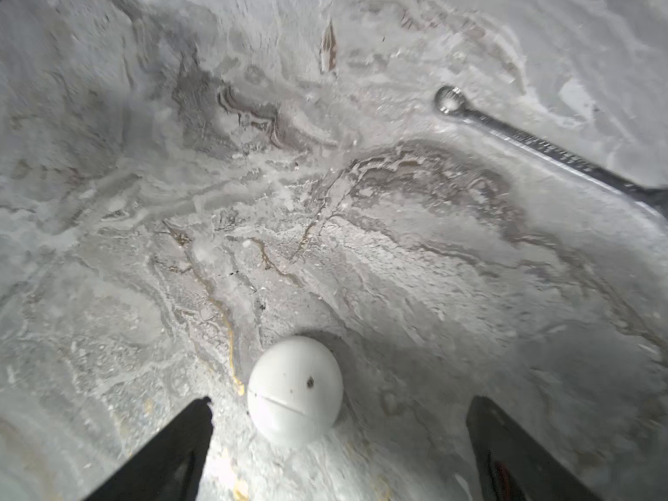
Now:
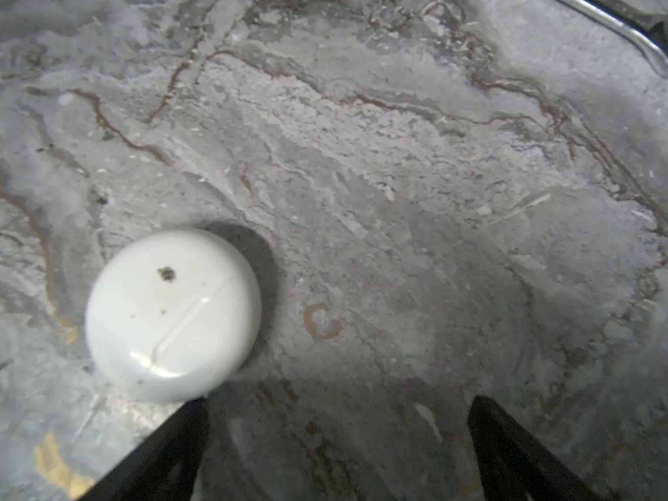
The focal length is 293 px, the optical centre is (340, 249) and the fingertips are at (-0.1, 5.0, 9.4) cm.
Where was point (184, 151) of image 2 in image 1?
[310, 278]
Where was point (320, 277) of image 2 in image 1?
[391, 371]
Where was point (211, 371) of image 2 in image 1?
[317, 427]
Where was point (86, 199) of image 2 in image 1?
[254, 305]
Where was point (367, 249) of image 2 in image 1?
[424, 354]
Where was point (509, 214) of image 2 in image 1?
[531, 338]
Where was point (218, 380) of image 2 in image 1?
[321, 432]
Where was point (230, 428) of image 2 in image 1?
[328, 467]
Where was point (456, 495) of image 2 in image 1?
out of view
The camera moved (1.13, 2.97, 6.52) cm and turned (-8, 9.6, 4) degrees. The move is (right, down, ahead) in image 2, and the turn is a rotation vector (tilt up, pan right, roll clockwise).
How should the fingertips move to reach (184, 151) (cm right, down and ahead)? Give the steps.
Same point in image 1: (310, 278)
Lens distortion: small, but non-square pixels can throw off triangulation
Depth: about 11.2 cm
Right of the camera: about -6.0 cm
Down from the camera: about -3.5 cm
From the fingertips = (right, down, depth) - fingertips = (-6.0, -3.5, 11.2) - (-0.1, 5.0, 9.4) = (-5.9, -8.5, 1.8) cm
Would the fingertips close on that exact spot? no
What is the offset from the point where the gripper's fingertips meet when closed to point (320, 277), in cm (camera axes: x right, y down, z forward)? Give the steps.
Same point in image 1: (391, 371)
Lens distortion: small, but non-square pixels can throw off triangulation
Depth: about 10.9 cm
Right of the camera = (x - centre x) * depth / focal length = (320 - 340) * 10.9 / 293 = -0.7 cm
Down from the camera = (y - centre y) * depth / focal length = (277 - 249) * 10.9 / 293 = 1.0 cm
From the fingertips = (right, down, depth) - fingertips = (-0.7, 1.0, 10.9) - (-0.1, 5.0, 9.4) = (-0.6, -4.0, 1.5) cm
Would the fingertips close on that exact spot? no
